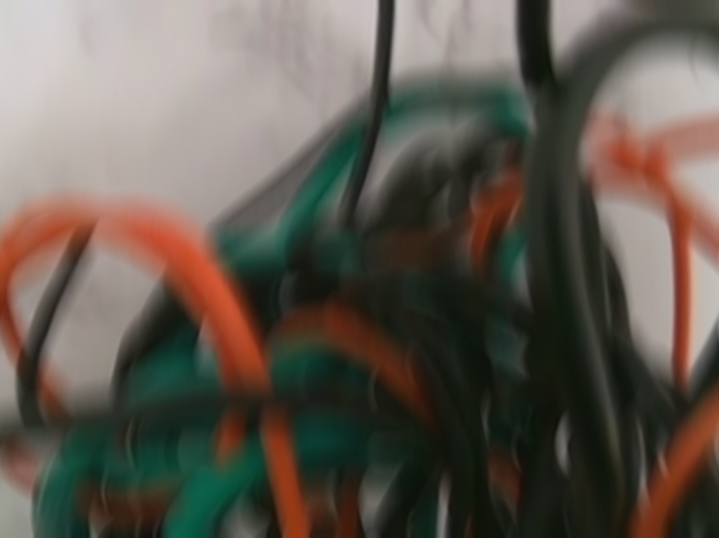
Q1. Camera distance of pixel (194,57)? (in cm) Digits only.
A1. 9.8

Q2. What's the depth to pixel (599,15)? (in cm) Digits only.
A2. 10.8

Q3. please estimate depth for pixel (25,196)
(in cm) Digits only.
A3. 9.6

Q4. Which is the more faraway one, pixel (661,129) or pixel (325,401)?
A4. pixel (661,129)

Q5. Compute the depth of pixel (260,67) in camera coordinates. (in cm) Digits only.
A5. 10.0

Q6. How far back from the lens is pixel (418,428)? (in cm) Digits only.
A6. 7.4

